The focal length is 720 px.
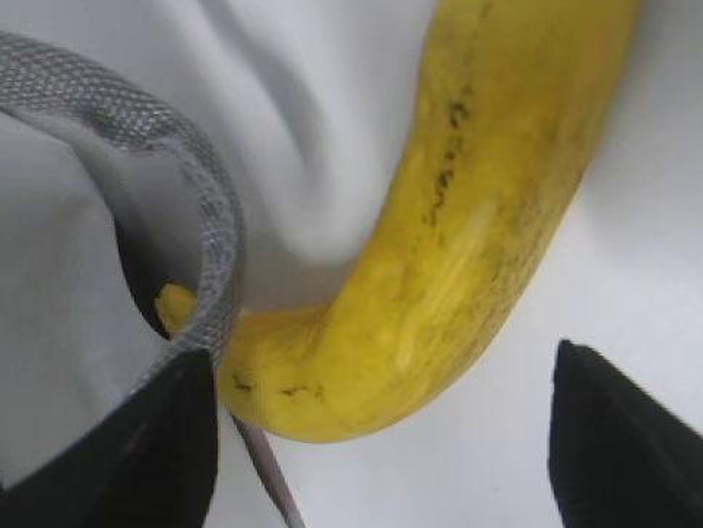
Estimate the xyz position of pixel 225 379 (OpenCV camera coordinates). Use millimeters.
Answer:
(-36, 34, 212)

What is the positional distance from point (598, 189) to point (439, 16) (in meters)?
0.05

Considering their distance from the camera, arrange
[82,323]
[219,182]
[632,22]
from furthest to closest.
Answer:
[82,323] → [219,182] → [632,22]

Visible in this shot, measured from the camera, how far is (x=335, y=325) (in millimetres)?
174

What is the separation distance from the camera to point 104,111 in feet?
0.58

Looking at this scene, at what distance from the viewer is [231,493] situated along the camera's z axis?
0.26 m

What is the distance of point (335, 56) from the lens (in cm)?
18.9

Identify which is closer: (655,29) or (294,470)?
(655,29)

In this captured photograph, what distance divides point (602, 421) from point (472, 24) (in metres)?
0.08

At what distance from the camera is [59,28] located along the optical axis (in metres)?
0.25

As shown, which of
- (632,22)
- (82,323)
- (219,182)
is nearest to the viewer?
(632,22)

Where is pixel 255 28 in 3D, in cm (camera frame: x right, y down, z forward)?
(-2.7, -6.5, 20.0)

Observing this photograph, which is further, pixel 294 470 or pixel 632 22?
pixel 294 470

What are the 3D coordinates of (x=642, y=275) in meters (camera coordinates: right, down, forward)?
(0.067, 0.003, 0.163)

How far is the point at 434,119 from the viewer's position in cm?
14.4

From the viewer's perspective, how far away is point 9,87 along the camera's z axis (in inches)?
6.89

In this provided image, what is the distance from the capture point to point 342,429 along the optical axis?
0.18m

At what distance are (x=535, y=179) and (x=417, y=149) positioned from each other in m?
0.03

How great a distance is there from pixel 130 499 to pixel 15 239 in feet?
0.58

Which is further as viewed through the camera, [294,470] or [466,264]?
[294,470]

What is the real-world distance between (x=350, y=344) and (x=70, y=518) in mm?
99

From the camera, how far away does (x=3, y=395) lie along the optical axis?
0.736ft

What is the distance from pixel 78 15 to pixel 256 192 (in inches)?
3.44
